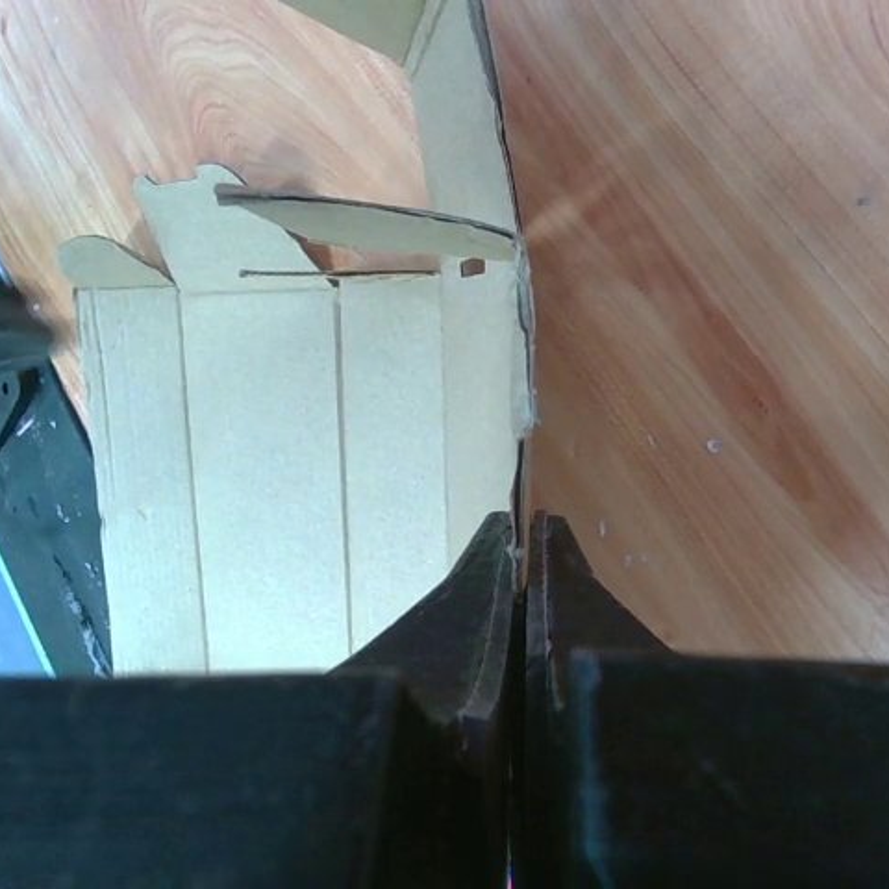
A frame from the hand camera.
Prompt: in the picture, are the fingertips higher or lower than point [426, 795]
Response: The fingertips are higher in the picture.

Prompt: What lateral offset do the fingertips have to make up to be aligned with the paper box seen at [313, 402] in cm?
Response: From here, 6.4 centimetres left.

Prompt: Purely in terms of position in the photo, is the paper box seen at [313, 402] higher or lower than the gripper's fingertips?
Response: The paper box seen at [313, 402] is higher in the photo.

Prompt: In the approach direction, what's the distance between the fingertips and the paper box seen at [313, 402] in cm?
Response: 9.9 centimetres along the approach axis.

